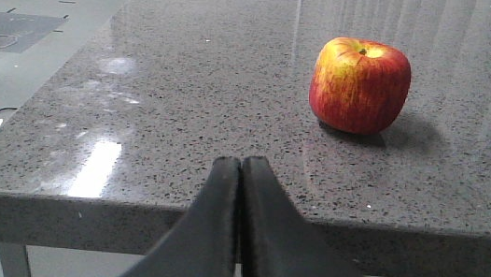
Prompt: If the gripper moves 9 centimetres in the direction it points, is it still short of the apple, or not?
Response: yes

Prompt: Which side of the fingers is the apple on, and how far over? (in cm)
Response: right: 8.5 centimetres

